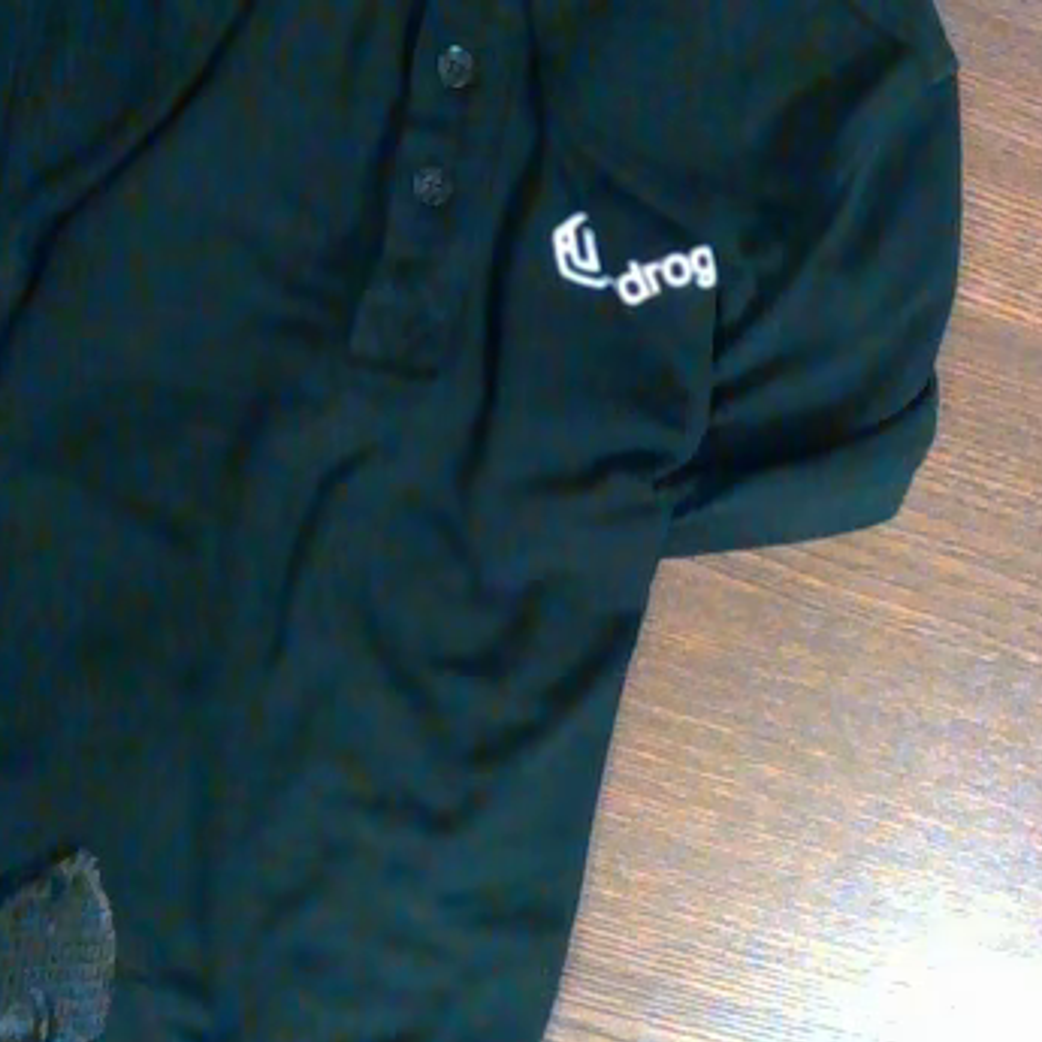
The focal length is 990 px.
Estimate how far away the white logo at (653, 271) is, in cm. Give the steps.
True span: about 4.8 cm
Edge pixels: (554, 245), (712, 287)
Span in the image = sqrt((712 - 554)^2 + (287 - 245)^2) = 163 px
Distance = focal length * true span / span in the image = 990 * 4.8 / 163 = 29.2 cm
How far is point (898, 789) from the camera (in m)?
0.313
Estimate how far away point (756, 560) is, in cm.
30.8
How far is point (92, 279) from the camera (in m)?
0.284
